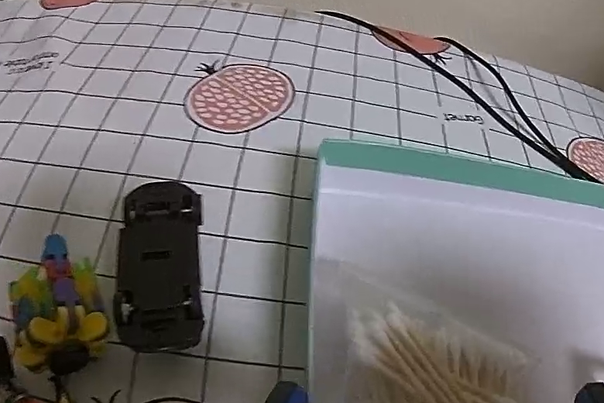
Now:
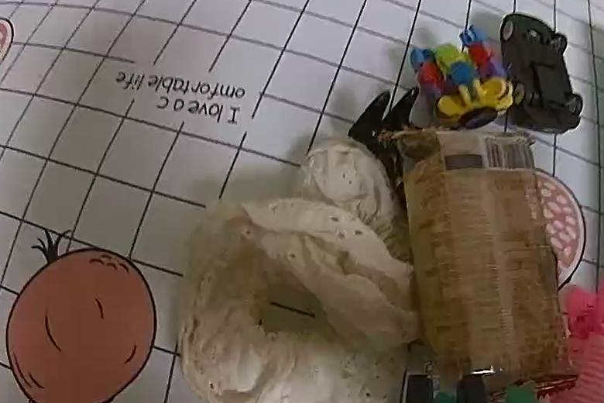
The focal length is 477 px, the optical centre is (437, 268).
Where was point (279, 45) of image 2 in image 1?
out of view
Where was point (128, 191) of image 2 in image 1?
out of view
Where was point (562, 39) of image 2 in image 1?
[198, 204]
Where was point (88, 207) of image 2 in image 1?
out of view
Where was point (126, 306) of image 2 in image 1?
out of view
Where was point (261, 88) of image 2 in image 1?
out of view
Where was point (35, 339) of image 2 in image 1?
out of view
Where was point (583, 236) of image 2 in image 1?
out of view
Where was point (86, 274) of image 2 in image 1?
out of view
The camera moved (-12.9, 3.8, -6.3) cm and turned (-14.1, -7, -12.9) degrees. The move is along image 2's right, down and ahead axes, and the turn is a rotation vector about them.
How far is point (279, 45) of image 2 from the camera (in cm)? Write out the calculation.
Same point in image 1: out of view, so can't triangulate
Estimated depth ≈ 20.2 cm
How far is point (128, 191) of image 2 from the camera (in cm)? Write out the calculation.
Same point in image 1: out of view, so can't triangulate
Estimated depth ≈ 16.1 cm
